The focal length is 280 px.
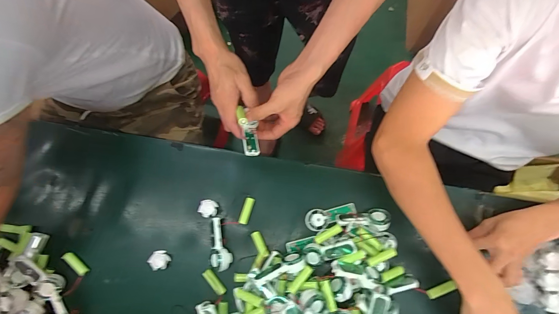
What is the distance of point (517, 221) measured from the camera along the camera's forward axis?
0.456 meters

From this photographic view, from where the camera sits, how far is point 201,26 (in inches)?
18.44

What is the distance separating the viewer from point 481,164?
0.695 meters

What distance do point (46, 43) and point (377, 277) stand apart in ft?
2.109

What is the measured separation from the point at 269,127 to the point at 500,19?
14.92 inches

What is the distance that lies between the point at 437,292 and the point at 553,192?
3.131 feet

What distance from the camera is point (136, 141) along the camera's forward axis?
59.7cm

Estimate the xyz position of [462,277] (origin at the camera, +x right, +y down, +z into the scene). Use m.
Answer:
(0.258, 0.170, 0.396)

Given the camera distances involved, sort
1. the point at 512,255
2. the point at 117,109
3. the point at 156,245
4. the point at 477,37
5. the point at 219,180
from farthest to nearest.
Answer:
the point at 117,109 → the point at 219,180 → the point at 156,245 → the point at 512,255 → the point at 477,37

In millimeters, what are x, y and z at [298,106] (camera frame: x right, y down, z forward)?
(33, -87, 479)

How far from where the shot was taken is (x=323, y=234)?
0.497 m

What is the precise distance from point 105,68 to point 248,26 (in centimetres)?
37.8

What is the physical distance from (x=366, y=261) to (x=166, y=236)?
0.366 m

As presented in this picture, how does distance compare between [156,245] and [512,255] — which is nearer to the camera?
[512,255]

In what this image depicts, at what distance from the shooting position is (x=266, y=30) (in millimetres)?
797

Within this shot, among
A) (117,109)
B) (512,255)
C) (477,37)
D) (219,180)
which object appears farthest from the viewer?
(117,109)

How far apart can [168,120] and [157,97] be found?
0.069 m

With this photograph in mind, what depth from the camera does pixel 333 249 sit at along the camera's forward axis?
0.481 metres

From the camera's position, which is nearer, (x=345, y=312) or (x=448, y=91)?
(x=448, y=91)

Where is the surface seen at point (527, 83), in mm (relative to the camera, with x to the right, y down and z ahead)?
(399, -118, 452)

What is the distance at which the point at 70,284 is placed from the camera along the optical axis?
1.700 feet

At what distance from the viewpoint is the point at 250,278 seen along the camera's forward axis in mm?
465

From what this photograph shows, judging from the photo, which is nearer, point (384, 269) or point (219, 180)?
point (384, 269)
